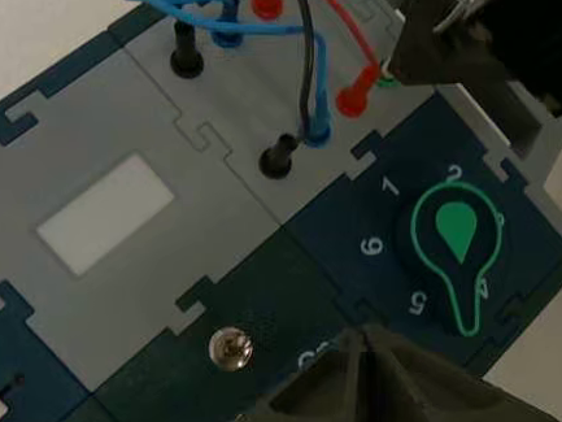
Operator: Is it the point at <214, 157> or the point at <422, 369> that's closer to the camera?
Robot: The point at <422, 369>.
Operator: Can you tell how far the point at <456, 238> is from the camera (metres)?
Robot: Around 0.233 meters.
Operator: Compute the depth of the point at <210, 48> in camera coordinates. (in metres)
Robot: Around 0.255 meters.
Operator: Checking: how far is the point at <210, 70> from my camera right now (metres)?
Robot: Around 0.253 meters.
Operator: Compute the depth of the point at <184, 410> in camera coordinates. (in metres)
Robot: Around 0.224 meters.
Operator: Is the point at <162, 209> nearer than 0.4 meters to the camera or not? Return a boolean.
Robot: True
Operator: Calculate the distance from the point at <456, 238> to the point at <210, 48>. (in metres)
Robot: Around 0.135 meters.
